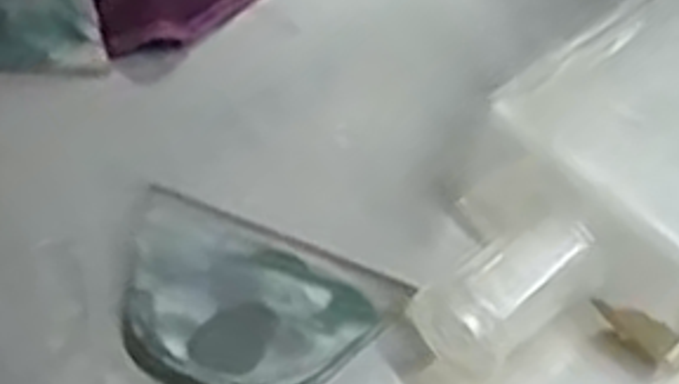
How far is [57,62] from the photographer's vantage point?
1.653 ft

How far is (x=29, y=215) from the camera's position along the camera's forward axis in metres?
0.47

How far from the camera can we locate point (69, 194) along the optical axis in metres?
0.48

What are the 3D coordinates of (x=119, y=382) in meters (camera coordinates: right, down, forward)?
(-0.061, 0.053, 0.439)

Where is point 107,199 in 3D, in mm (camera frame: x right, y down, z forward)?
(-70, 2, 478)

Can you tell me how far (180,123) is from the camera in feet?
1.66

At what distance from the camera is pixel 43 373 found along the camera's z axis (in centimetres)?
43.9

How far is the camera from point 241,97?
516 millimetres

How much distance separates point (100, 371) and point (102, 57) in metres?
0.12

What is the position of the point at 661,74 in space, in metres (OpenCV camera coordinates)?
(0.097, -0.035, 0.462)

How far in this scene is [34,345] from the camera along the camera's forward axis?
0.44 m

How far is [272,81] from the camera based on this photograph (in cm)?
52.3

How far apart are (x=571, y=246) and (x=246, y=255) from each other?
0.10 metres

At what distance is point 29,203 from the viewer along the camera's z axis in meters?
0.47
